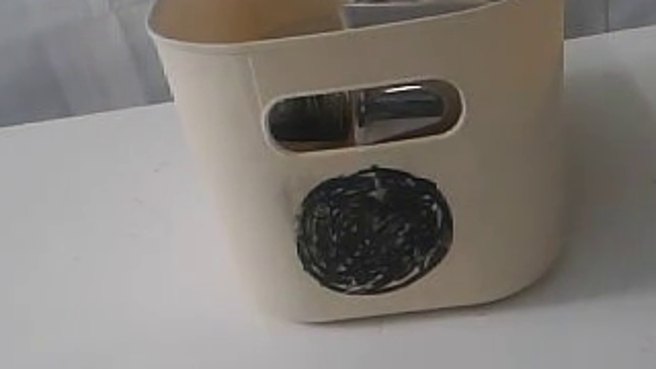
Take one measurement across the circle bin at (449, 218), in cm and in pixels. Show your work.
True size ≈ 15.7 cm
Opposite edges: (185, 131), (562, 70)
Apparent size = √((562 − 185)² + (131 − 70)²) = 382 px
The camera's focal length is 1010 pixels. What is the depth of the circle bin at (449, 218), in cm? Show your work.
Distance from the camera = focal length × true size ÷ apparent size = 1010 × 15.7 ÷ 382 = 41.5 cm
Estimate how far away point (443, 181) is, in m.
0.411
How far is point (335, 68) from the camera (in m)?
0.379
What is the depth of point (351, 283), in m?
0.443
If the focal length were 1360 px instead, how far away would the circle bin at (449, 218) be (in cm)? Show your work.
Distance from the camera = focal length × true size ÷ apparent size = 1360 × 15.7 ÷ 382 = 55.9 cm
